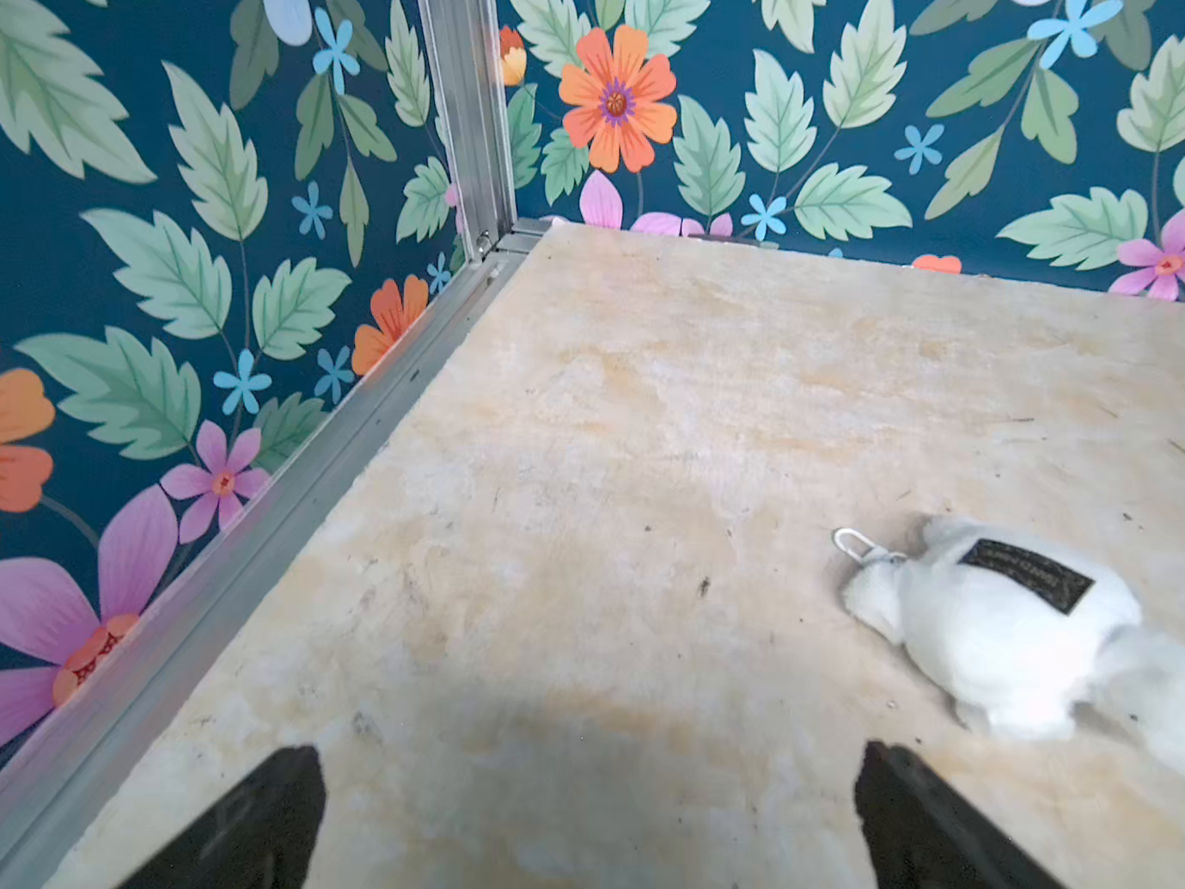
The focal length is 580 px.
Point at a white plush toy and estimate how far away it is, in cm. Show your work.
Pixel: (1015, 619)
Edges: (1061, 738), (1106, 568)
Apparent size = sqrt((1106 - 1061)^2 + (738 - 568)^2) = 176 px
Actual size: about 4.8 cm
Distance from the camera = focal length * actual size / apparent size = 580 * 4.8 / 176 = 15.8 cm
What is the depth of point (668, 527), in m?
0.241
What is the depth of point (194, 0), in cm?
24.7
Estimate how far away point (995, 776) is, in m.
0.172
